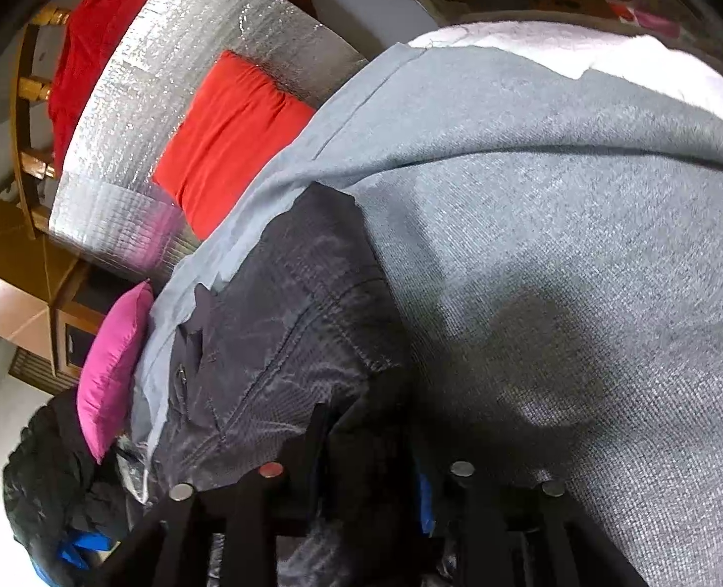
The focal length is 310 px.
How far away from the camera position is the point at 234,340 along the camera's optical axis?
207 millimetres

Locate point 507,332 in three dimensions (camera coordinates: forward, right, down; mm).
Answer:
(98, 51, 13)

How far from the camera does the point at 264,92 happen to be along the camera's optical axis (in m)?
0.524

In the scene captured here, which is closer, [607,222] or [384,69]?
[607,222]

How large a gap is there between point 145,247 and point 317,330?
1.011 metres

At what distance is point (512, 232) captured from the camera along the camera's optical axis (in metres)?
0.110

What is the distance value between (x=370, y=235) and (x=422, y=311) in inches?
2.43

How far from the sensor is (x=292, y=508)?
0.061 m

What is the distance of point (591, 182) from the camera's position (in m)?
0.090

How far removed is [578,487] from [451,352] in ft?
0.227

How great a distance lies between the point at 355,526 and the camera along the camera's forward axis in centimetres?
7.4

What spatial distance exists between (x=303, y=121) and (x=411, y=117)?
0.410 m

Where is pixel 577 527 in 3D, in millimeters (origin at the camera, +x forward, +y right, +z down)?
(42, 52, 53)

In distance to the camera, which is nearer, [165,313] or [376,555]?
[376,555]

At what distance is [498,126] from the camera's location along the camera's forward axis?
4.81 inches

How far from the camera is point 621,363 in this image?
64mm

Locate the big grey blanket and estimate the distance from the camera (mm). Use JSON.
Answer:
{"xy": [555, 229], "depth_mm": 96}

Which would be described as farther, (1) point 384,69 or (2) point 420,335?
(1) point 384,69
